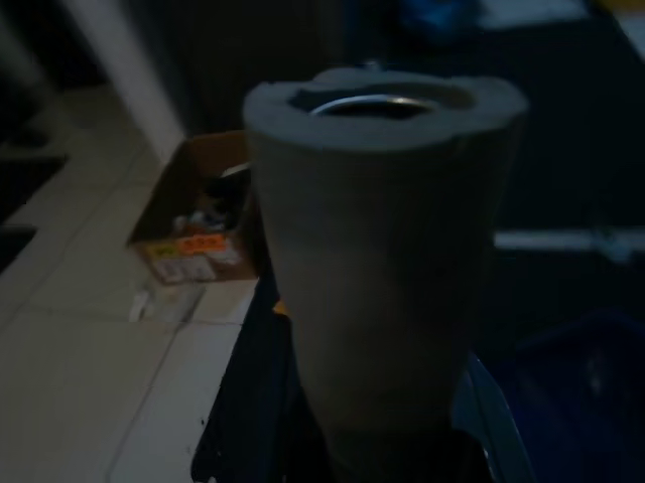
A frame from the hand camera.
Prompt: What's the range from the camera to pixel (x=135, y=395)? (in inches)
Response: 37.8 in

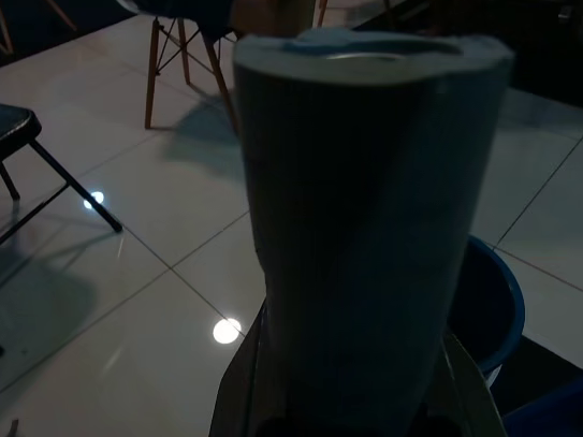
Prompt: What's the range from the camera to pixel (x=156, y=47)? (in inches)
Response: 54.9 in

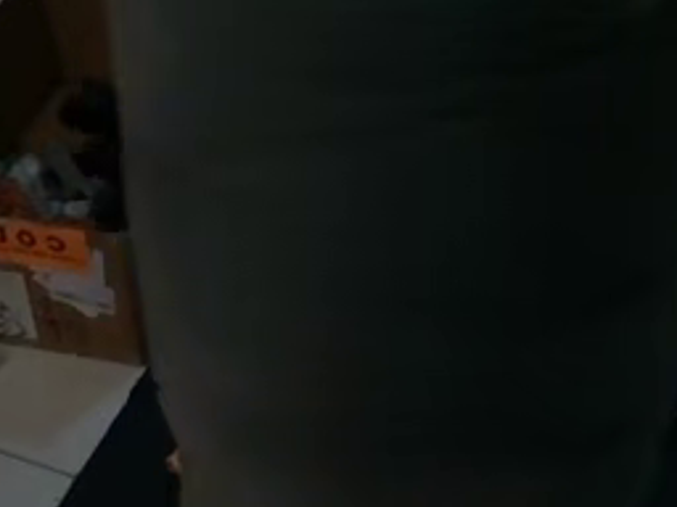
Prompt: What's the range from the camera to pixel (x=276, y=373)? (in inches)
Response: 2.4 in

